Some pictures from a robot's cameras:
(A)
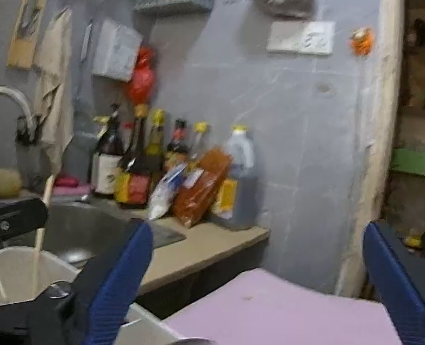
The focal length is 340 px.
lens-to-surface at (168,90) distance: 103.5 cm
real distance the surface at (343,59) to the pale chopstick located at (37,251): 75.6 cm
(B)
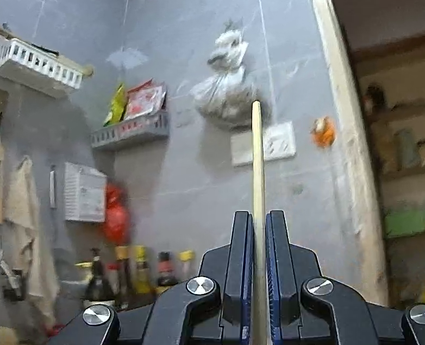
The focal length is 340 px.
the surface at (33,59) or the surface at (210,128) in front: The surface at (33,59)
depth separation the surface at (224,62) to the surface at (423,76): 93.8 cm
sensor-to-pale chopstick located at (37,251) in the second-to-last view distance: 25.0 cm
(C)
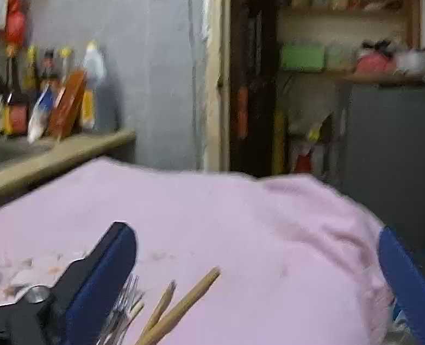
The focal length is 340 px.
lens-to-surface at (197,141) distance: 88.4 cm
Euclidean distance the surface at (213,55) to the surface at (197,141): 23.0 cm
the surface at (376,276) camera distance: 31.0 cm
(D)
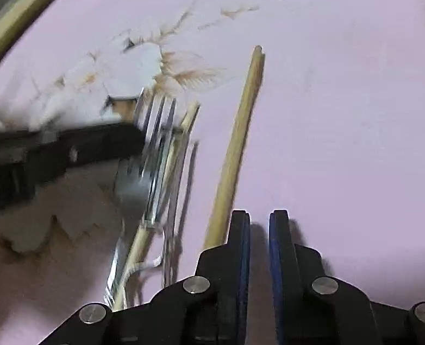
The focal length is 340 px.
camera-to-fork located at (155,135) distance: 18.4 cm
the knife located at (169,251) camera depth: 14.7 cm
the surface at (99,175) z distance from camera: 18.4 cm
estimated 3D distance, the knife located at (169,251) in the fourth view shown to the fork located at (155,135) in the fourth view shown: 6.8 cm
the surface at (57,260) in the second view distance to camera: 86.2 cm
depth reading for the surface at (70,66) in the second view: 85.1 cm
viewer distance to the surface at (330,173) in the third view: 152.7 cm
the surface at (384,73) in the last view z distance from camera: 14.6 cm
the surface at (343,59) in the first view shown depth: 73.7 cm
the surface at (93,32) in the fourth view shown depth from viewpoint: 27.0 cm
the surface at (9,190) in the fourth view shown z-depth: 10.7 cm
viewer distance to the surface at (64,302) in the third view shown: 7.5 cm
